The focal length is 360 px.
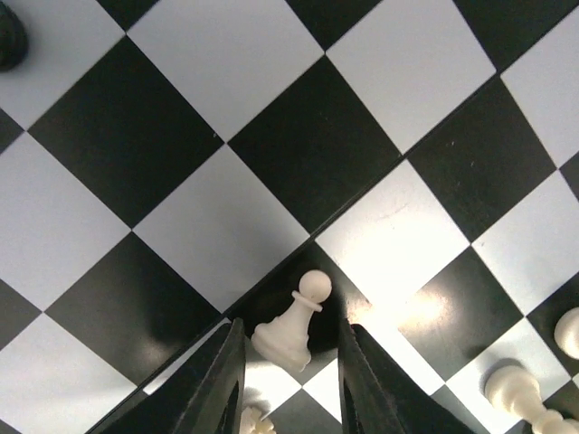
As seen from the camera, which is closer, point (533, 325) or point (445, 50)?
point (445, 50)

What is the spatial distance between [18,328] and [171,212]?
1.95 inches

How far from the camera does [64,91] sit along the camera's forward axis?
78mm

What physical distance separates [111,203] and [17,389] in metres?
0.06

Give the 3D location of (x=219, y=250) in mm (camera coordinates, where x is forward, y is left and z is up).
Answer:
(90, 18, -8)

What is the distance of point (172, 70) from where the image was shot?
0.08 m

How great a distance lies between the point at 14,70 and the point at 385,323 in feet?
0.36

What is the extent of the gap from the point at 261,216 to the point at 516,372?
0.297 ft

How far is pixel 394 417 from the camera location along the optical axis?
0.169ft

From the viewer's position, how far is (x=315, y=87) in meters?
0.08

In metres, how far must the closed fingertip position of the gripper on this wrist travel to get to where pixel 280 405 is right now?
0.02

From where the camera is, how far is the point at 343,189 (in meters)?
0.09

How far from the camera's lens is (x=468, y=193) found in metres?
0.10

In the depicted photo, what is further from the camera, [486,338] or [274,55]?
[486,338]

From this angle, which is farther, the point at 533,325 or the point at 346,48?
the point at 533,325

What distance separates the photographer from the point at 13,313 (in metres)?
0.09

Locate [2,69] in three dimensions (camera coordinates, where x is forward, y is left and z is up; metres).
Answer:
(0.074, 0.061, 0.032)

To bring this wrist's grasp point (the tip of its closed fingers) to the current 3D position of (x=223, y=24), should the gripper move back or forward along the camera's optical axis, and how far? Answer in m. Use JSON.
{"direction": "back", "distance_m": 0.017}

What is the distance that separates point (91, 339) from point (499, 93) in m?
0.12

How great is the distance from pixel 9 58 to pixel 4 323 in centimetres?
6.3

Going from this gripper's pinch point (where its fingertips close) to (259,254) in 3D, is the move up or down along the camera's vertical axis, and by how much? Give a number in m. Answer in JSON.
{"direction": "up", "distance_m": 0.024}

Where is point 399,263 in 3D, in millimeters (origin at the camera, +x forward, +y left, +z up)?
(97, -30, -12)

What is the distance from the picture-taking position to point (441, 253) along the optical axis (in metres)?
0.10

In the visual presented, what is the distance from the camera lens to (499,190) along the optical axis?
96 millimetres

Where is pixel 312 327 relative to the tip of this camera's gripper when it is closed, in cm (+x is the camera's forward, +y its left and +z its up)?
(0.3, -0.5, 0.3)
